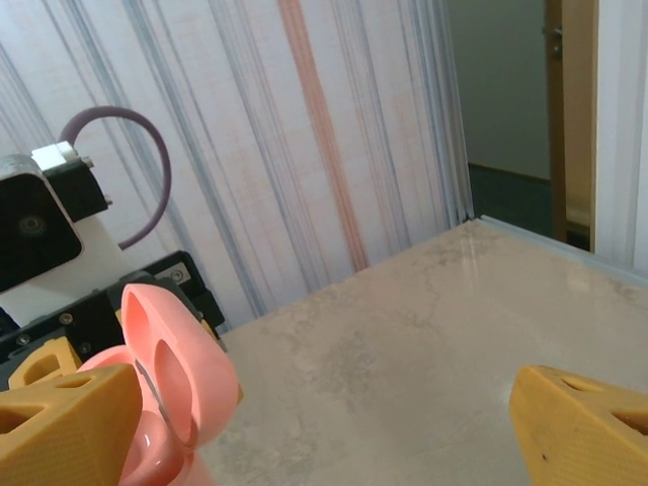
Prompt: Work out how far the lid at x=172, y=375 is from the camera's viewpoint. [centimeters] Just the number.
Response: 10.4

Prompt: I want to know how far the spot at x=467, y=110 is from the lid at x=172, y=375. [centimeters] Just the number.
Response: 343.3

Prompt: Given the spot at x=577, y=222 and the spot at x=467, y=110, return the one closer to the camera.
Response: spot at x=577, y=222

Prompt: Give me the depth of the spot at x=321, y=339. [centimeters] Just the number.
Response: 60.8

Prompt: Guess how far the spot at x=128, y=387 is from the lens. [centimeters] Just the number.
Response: 9.1

